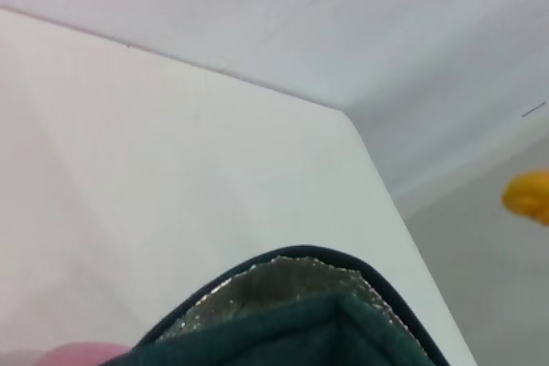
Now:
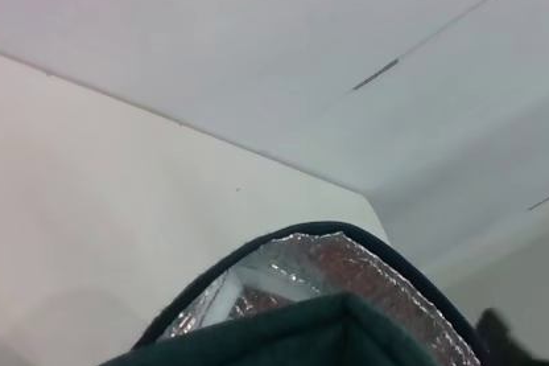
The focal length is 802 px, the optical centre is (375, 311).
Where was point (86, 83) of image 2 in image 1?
[13, 9]
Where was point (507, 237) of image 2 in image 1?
[500, 144]
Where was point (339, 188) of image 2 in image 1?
[315, 104]
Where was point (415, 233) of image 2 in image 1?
[401, 146]
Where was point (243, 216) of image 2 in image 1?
[205, 146]
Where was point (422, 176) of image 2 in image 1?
[405, 87]
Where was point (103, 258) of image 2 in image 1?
[40, 210]
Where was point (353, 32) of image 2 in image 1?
out of view
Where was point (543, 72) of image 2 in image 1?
out of view
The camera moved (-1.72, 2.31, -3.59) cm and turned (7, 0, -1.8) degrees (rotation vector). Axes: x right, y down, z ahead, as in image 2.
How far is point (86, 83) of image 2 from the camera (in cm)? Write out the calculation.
Match in image 1: (13, 9)
Lens distortion: small
Corrected for the turn = (13, 9) rotated by (-7, 0, 1.8) degrees = (34, 106)
Disparity in x = 34 - 86 = -52 px
Pixels from centre = 34 - 375 = -341 px
Depth = (focal length * move right - pixels from centre * move ahead) / disparity = (802 * (-1.72) - (-341) * (-3.59)) / (-52) = (-1379.44 - 1224.19) / (-52) = -2603.63 / (-52) = 50.1 cm
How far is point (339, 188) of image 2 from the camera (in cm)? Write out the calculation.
Match in image 1: (315, 104)
Lens distortion: small
Corrected for the turn = (315, 104) rotated by (-7, 0, 1.8) degrees = (321, 204)
Disparity in x = 321 - 339 = -18 px
Pixels from centre = 321 - 375 = -54 px
Depth = (focal length * move right - pixels from centre * move ahead) / disparity = (802 * (-1.72) - (-54) * (-3.59)) / (-18) = (-1379.44 - 193.86) / (-18) = -1573.3 / (-18) = 87.4 cm
